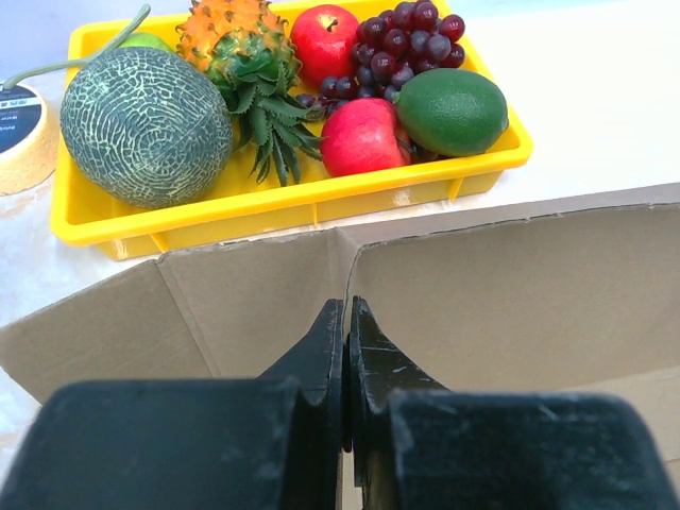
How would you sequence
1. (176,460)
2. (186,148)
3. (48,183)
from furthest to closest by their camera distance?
1. (48,183)
2. (186,148)
3. (176,460)

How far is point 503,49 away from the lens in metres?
0.498

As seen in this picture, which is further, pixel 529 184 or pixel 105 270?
pixel 529 184

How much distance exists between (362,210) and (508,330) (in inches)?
7.43

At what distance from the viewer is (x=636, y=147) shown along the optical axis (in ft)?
1.403

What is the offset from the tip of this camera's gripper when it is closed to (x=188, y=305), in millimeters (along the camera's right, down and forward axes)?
(-69, 2, 30)

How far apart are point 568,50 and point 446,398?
1.968 feet

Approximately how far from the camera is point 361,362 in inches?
3.46

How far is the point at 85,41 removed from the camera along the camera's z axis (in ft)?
1.264

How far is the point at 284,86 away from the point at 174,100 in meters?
0.087

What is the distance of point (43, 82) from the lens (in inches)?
17.26

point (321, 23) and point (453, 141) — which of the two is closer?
point (453, 141)

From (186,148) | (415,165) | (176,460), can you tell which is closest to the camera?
(176,460)

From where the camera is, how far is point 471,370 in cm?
21.6

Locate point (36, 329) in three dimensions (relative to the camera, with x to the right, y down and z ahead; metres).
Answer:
(-0.115, 0.028, 0.152)

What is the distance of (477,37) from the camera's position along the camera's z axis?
1.665ft

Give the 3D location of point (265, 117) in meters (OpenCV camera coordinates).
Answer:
(-0.066, -0.114, 0.342)

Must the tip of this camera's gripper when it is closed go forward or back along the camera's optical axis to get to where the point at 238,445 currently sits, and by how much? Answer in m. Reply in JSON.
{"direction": "back", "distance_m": 0.118}

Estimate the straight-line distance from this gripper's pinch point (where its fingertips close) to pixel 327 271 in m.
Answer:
0.036

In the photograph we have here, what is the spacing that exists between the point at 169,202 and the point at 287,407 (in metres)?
0.315

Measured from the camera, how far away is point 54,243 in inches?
13.67

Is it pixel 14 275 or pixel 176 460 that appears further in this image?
pixel 14 275

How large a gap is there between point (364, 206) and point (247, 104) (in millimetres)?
127

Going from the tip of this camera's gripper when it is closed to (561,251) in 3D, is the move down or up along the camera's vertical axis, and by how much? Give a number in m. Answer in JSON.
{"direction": "up", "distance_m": 0.021}

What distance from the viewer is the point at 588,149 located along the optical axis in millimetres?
423

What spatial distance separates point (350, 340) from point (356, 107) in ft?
0.849

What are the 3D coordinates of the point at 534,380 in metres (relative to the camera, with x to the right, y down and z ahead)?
(0.107, 0.070, 0.232)
